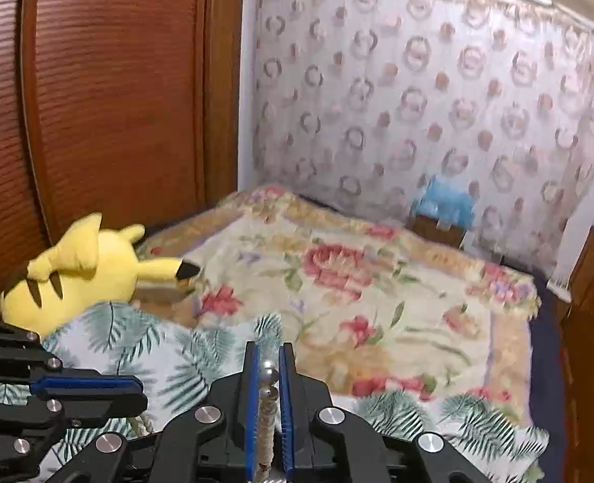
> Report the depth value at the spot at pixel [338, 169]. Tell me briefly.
Approximately 81.9 inches.
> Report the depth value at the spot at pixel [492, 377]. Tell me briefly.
Approximately 26.9 inches.
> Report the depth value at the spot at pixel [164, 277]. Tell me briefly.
Approximately 29.4 inches.
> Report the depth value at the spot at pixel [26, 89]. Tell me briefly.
Approximately 21.8 inches.
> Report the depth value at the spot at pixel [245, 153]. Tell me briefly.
Approximately 93.6 inches.
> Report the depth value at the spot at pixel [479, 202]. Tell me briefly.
Approximately 66.9 inches.
